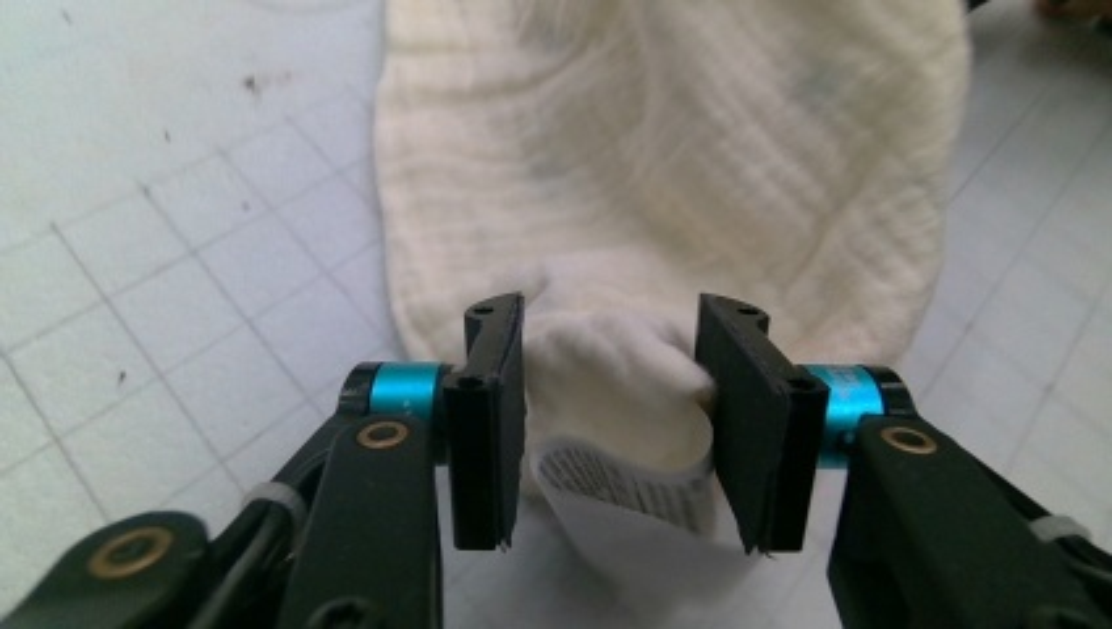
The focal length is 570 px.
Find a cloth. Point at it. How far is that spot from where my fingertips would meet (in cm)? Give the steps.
Where the fingertips would meet: at (604, 352), depth ≈ 11.4 cm
Cloth: at (646, 153), depth ≈ 13.7 cm
Forward = object depth - fingertip depth = 13.7 - 11.4 = 2.3 cm
Right of the fingertips ≈ 1.2 cm
Down from the fingertips ≈ -4.6 cm
Distance = √(forward² + right² + down²) = √(2.3² + 1.2² + (-4.6)²) = 5.3 cm
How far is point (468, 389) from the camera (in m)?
0.072
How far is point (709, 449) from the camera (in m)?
0.088
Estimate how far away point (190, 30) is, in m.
0.167
